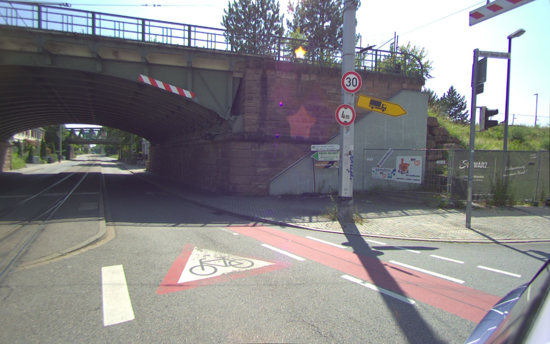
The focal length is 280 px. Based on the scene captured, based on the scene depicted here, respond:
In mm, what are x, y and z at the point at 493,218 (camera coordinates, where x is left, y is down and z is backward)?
(-6370, 1377, -8131)

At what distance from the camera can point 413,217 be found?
8244 mm

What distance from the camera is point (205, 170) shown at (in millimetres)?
15409

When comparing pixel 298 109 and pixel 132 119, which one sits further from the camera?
pixel 132 119

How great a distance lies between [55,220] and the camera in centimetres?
673

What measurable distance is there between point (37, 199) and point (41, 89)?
308 inches

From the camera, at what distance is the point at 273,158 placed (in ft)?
41.1

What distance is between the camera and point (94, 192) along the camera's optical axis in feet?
40.5

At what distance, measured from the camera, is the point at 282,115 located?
12.5 metres

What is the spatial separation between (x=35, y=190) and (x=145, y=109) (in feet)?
23.0

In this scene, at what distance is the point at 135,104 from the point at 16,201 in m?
9.17

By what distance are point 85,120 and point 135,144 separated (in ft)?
87.1

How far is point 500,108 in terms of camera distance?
7.03 meters

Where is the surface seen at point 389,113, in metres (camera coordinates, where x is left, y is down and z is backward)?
(-3.28, -1.48, -7.91)

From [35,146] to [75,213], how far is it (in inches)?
2357

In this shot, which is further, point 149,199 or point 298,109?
point 298,109

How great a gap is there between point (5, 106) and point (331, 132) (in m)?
20.7

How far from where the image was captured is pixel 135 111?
1862 centimetres

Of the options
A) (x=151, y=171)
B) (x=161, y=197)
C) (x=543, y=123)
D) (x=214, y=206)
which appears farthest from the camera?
(x=543, y=123)

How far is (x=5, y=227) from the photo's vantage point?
594cm

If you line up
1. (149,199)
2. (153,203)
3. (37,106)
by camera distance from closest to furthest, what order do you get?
(153,203), (149,199), (37,106)

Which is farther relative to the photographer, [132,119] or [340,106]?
[132,119]

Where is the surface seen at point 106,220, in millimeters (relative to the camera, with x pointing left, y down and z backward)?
(3849, 1162, -6621)
